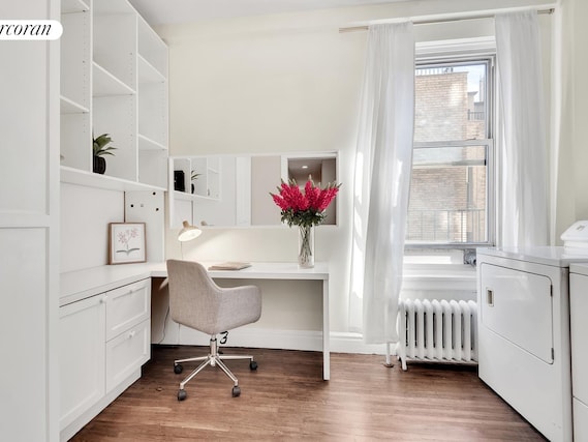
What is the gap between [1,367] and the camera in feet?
3.23

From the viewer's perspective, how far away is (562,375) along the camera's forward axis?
1.45m

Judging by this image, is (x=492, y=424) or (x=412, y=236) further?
(x=412, y=236)

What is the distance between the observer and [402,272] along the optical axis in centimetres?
237

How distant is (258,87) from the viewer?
8.60ft

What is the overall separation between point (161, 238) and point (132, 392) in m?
1.16

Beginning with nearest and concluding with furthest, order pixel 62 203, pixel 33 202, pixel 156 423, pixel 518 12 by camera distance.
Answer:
pixel 33 202 < pixel 156 423 < pixel 62 203 < pixel 518 12

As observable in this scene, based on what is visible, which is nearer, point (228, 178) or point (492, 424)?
point (492, 424)

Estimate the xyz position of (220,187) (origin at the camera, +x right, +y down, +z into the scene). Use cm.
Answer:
(-62, -28, 265)

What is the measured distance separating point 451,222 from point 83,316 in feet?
8.29

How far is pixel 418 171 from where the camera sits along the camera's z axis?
2569mm

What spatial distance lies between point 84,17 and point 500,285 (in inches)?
111

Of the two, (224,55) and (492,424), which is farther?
(224,55)

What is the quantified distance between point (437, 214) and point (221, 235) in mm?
1755

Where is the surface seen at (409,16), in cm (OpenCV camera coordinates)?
(87, -154, 244)

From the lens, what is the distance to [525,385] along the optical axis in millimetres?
1665

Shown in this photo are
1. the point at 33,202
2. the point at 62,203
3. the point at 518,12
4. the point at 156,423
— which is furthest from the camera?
the point at 518,12

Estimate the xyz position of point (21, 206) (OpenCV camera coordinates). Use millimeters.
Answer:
(-936, -50, 1051)

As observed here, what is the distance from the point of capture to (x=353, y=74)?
2.52 m

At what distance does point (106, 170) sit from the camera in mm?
2215

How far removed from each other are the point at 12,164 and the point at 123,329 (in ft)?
3.80

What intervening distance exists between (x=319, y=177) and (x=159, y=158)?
137cm

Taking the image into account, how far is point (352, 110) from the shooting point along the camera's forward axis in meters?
2.53
